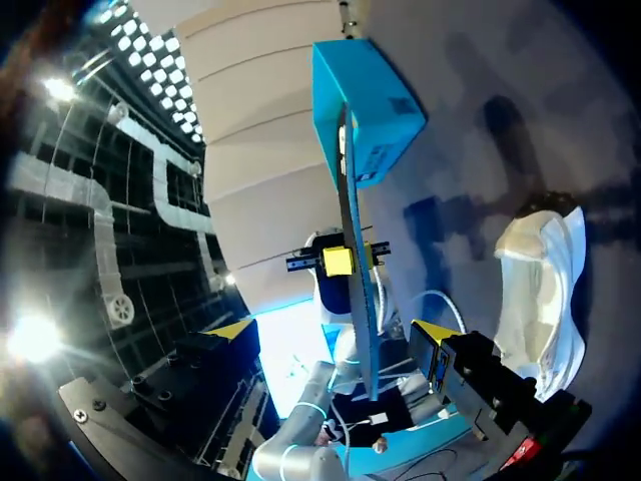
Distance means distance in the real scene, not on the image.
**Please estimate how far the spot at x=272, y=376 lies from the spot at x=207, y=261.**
5.38 meters.

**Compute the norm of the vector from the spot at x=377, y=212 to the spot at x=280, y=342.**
1.48 meters.

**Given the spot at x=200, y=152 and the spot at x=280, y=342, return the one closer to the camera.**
The spot at x=280, y=342.

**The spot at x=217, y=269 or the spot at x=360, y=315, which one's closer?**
The spot at x=360, y=315.

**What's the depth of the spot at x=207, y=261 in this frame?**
5.68 meters.

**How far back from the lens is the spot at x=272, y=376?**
1.55 meters.

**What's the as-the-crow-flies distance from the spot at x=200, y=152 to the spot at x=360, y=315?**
6.90 meters.

